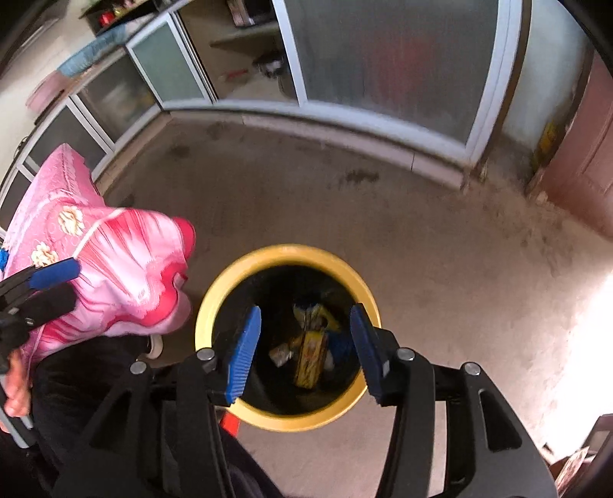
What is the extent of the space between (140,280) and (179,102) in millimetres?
1267

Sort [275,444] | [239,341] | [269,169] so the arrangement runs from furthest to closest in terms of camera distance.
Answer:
[269,169], [275,444], [239,341]

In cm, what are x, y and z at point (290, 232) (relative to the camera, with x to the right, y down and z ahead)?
(-4.7, -4.8, 69.4)

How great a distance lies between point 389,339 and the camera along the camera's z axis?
88mm

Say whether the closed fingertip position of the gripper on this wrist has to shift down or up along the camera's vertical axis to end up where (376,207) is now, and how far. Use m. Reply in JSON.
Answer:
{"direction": "up", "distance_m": 0.162}

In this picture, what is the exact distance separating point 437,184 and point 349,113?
0.370 metres

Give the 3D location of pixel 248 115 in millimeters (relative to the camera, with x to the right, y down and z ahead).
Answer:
(-268, -612, 933)

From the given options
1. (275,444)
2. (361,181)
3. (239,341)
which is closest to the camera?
(239,341)

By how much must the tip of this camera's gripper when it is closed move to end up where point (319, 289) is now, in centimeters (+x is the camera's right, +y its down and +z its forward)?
(2.4, 3.8, 30.3)

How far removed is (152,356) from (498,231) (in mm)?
1153

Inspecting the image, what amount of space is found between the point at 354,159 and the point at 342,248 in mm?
355

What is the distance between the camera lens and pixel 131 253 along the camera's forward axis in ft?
1.065

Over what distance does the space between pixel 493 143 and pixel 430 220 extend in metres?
0.305

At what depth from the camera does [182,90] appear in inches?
36.79

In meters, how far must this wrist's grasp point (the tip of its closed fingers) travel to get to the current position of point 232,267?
0.262

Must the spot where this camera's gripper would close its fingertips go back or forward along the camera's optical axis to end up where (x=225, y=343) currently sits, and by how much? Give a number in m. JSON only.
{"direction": "back", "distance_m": 0.044}

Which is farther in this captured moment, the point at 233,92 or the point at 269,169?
the point at 233,92

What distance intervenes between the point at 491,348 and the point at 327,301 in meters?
0.476

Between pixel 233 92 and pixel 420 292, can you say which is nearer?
pixel 420 292

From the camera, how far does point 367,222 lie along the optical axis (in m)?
0.664

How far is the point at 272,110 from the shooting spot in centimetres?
80.7

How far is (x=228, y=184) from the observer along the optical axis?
83.8cm

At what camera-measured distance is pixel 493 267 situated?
1.730ft

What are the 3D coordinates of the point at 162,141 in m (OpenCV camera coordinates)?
(-0.911, -0.683, 1.174)

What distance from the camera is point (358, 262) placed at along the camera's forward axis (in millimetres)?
616

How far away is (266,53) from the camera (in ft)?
3.203

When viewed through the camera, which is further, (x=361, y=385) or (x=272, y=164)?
(x=272, y=164)
